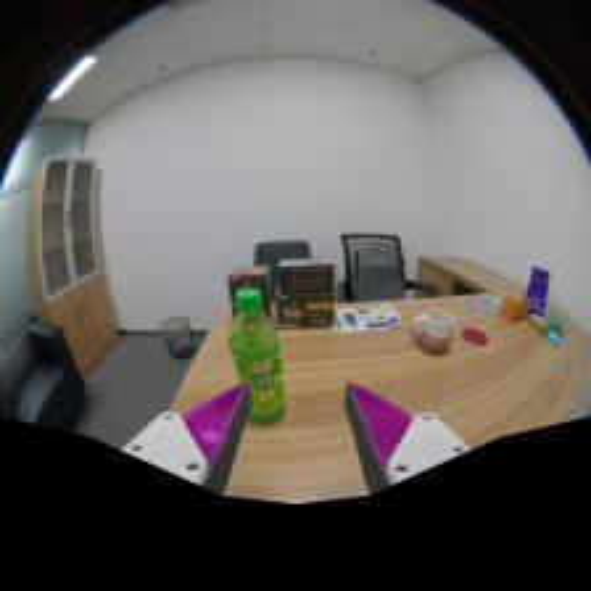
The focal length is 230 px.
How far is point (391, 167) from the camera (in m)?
1.55
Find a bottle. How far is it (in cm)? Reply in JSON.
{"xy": [254, 336], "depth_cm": 26.7}
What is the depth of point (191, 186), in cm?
158.4
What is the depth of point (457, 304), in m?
0.70
